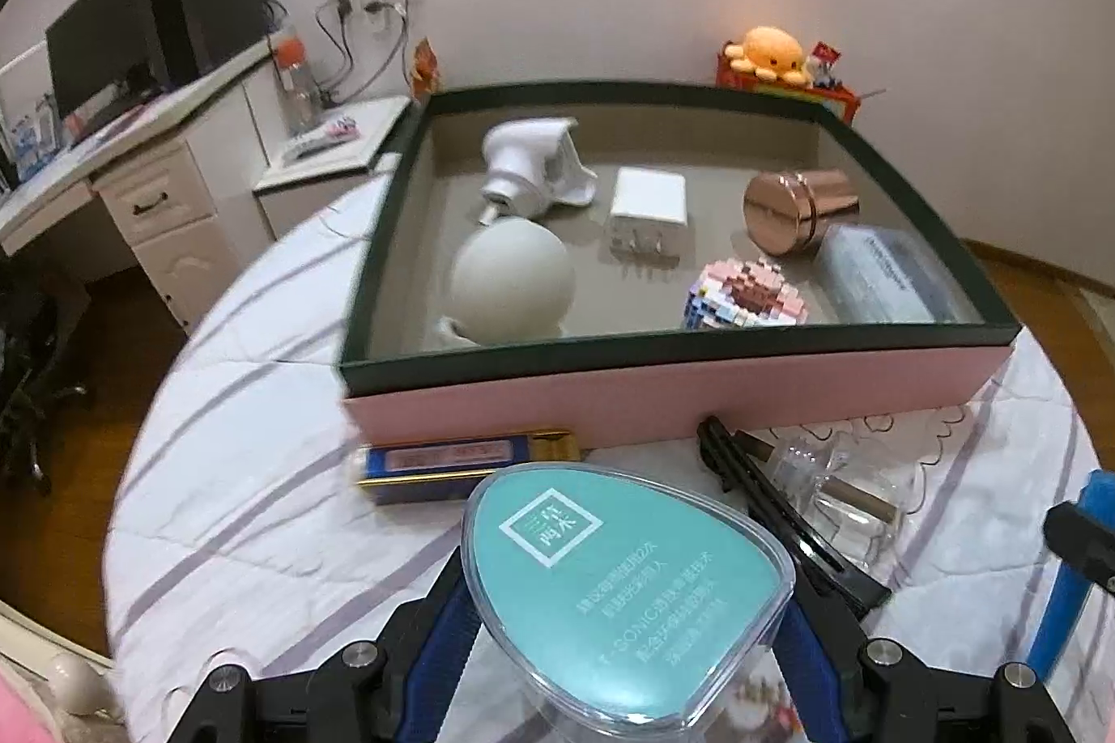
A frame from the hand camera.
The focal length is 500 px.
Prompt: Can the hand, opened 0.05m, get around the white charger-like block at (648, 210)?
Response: yes

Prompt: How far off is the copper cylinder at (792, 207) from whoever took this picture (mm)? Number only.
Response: 227

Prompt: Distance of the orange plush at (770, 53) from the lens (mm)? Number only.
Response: 851

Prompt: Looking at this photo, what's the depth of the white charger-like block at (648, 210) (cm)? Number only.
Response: 23.2

